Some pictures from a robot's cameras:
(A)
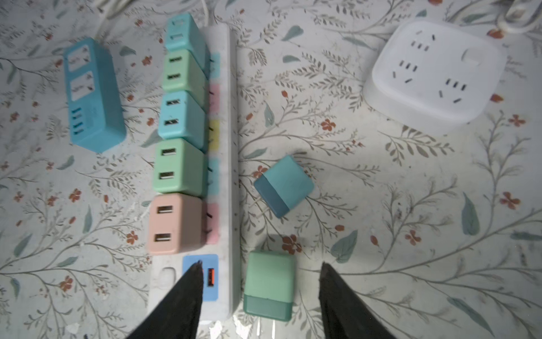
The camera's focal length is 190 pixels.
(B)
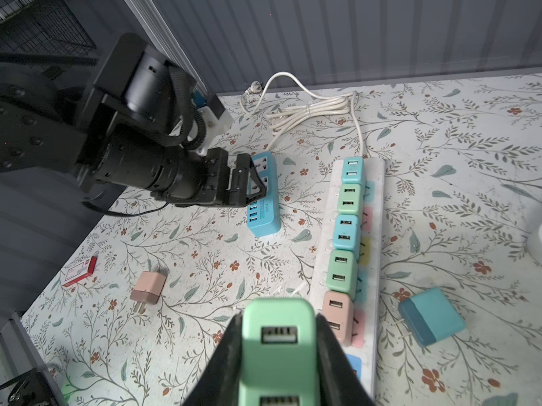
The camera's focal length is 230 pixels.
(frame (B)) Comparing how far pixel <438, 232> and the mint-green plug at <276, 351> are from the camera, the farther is pixel <438, 232>.
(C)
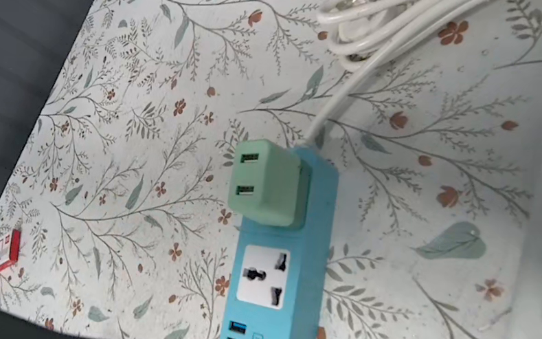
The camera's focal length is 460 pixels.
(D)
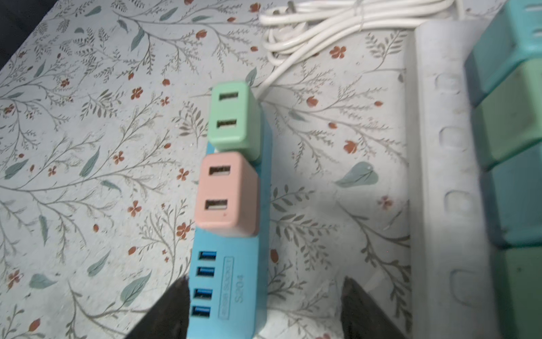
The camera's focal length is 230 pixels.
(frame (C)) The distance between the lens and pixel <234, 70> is 42 centimetres.
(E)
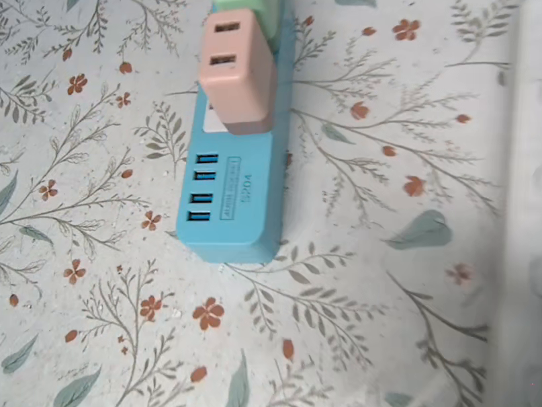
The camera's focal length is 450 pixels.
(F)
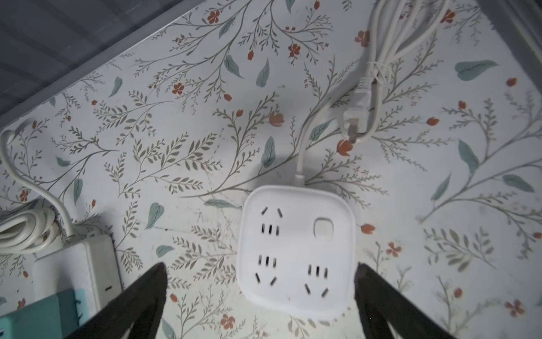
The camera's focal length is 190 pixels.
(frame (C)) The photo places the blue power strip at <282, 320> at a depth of 28 centimetres.
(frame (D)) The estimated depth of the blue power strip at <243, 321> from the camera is 14 centimetres.
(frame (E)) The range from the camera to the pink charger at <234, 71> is 21 centimetres.
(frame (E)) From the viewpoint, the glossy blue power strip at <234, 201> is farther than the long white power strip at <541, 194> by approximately 4 centimetres.
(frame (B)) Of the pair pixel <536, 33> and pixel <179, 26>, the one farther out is pixel <179, 26>.
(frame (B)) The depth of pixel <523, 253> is 24 centimetres.
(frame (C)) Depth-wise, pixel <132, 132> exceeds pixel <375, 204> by 16 centimetres.
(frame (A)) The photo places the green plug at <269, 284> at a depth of 16 centimetres.
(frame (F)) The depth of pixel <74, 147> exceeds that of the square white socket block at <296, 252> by 9 centimetres.
